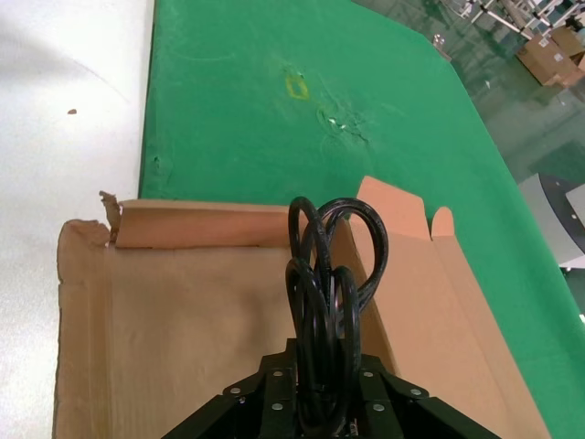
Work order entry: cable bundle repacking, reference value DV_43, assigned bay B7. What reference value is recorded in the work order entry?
The value is DV_43.

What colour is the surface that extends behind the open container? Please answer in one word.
Green

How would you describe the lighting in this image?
The scene is brightly and fairly evenly lit, with the white area at the left appearing very bright.

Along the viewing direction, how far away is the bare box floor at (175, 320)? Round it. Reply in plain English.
25 centimeters.

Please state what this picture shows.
A black gripper holds a looped bundle of black cable above an open cardboard box, with green and white surfaces around it.

